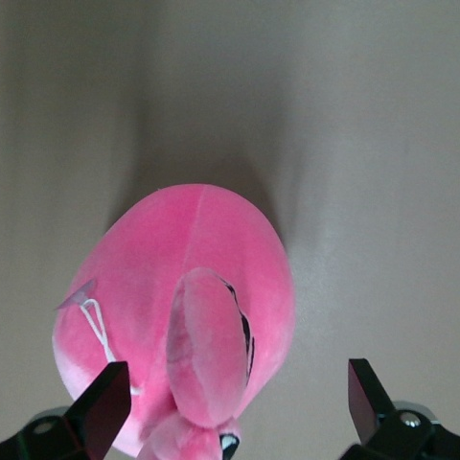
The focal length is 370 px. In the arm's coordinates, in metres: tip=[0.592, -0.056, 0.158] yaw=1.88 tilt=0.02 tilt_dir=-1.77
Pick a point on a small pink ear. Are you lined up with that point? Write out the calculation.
Small pink ear: at (207, 345)
Going straight down, the gripper lands at: (239, 366)
Gap right in the image ≈ -0.010 m
Gap up in the image ≈ 0.021 m
Image right, in the arm's axes = (cos(yaw), sin(yaw)) = (cos(1.88), sin(1.88)) = (-0.304, 0.953)
Image up, in the arm's axes = (-sin(yaw), cos(yaw)) = (-0.953, -0.304)
Move = gap right × image right + gap up × image up = -0.010 × (-0.304, 0.953) + 0.021 × (-0.953, -0.304) = (-0.017, -0.016) m
New position = tip + move = (0.592, -0.056) + (-0.017, -0.016) = (0.575, -0.072) m
Length of the move = √((-0.017)² + (-0.016)²) = 0.023 m
Lined up (within 0.02 m)? 0.023 ≥ 0.02, so no
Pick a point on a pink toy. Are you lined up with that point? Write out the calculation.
Pink toy: at (181, 294)
Going straight down, the gripper lands at: (239, 366)
Gap right in the image ≈ -0.021 m
Gap up in the image ≈ 0.037 m
Image right, in the arm's axes = (cos(yaw), sin(yaw)) = (cos(1.88), sin(1.88)) = (-0.304, 0.953)
Image up, in the arm's axes = (-sin(yaw), cos(yaw)) = (-0.953, -0.304)
Move = gap right × image right + gap up × image up = -0.021 × (-0.304, 0.953) + 0.037 × (-0.953, -0.304) = (-0.029, -0.031) m
New position = tip + move = (0.592, -0.056) + (-0.029, -0.031) = (0.563, -0.087) m
Length of the move = √((-0.029)² + (-0.031)²) = 0.042 m
Lined up (within 0.02 m)? 0.042 ≥ 0.02, so no
